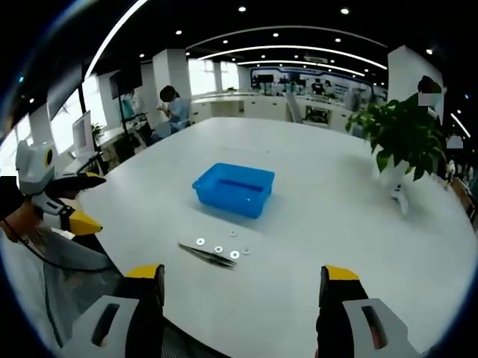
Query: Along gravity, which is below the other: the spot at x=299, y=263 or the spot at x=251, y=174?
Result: spot at x=299, y=263
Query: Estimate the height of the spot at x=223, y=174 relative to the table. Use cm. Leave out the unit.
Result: 2.2
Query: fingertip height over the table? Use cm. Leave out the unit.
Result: 13.1
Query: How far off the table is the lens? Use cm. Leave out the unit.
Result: 25.7
